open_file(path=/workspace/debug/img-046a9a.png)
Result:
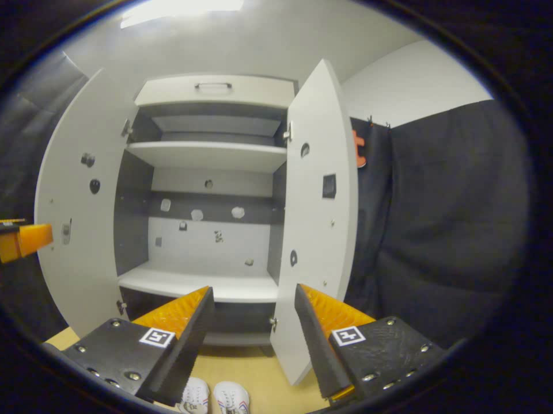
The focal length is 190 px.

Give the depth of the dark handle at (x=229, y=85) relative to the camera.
I'd say 436 mm.

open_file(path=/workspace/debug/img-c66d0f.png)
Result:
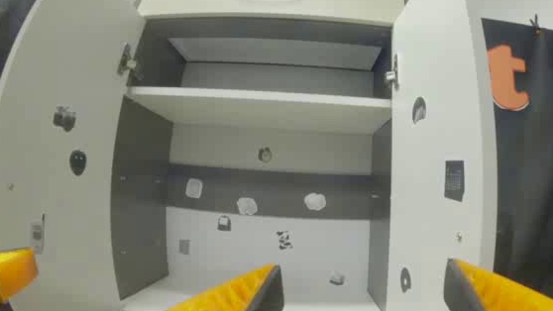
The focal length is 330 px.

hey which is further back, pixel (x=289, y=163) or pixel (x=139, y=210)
Farther: pixel (x=289, y=163)

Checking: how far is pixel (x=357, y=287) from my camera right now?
I'd estimate 706 mm.

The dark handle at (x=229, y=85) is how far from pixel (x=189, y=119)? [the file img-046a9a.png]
Close to 207 mm.

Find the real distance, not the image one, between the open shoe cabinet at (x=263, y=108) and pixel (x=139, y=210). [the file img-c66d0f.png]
approx 357 mm

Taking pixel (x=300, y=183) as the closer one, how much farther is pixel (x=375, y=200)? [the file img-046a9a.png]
505 mm, approximately.

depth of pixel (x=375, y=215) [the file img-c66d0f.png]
I'd estimate 652 mm.

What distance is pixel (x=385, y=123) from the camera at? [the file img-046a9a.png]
Around 1162 mm.

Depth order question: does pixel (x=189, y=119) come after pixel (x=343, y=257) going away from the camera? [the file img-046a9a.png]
Yes

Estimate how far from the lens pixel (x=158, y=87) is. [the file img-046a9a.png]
Pixel (x=158, y=87) sits about 372 mm away.

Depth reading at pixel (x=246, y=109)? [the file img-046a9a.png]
Around 495 mm.

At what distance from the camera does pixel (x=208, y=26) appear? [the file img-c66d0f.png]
About 573 mm.

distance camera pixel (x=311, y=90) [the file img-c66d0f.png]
771 mm from the camera.

